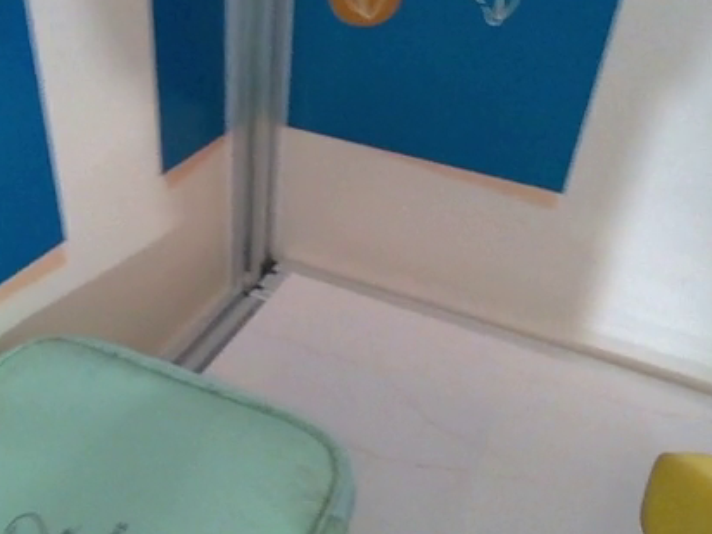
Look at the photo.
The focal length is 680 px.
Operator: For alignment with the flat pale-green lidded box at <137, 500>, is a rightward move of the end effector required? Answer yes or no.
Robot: no
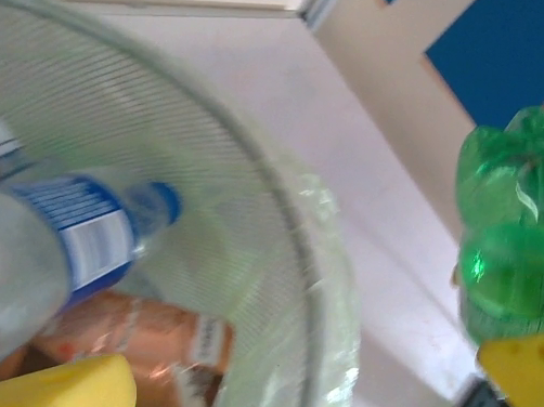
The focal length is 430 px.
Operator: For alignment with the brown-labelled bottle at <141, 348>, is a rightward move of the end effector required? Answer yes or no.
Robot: no
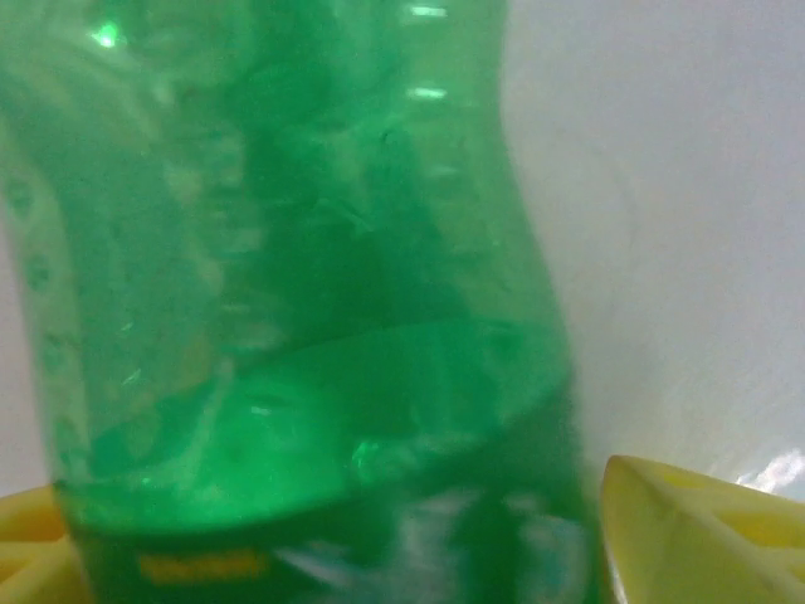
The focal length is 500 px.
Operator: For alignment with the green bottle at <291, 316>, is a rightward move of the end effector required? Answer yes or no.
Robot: no
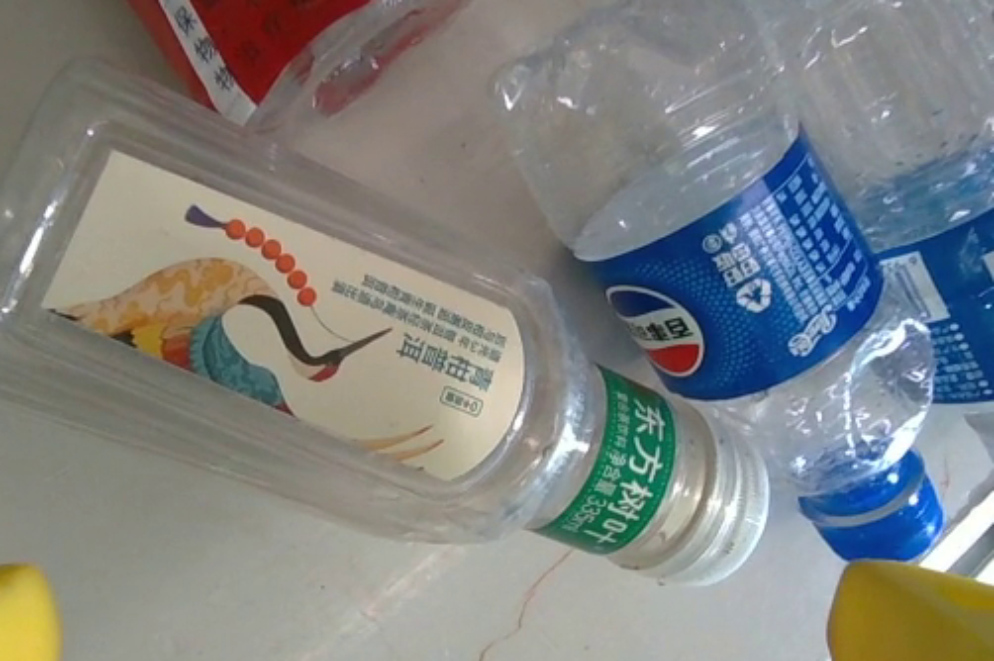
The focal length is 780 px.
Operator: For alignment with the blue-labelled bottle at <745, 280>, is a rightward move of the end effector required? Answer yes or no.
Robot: yes
